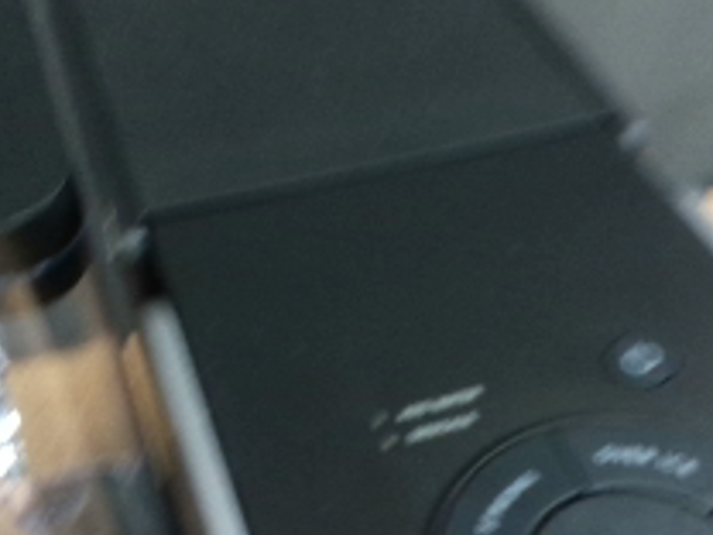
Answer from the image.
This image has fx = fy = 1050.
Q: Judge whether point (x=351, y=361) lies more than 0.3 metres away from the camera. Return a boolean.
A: False
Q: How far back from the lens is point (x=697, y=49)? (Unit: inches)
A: 24.3 inches.
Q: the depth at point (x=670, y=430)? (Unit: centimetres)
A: 17.8 centimetres.
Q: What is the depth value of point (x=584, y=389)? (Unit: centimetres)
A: 18.5 centimetres.
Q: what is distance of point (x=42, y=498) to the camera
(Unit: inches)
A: 9.3 inches.
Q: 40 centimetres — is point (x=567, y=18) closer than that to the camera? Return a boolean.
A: False
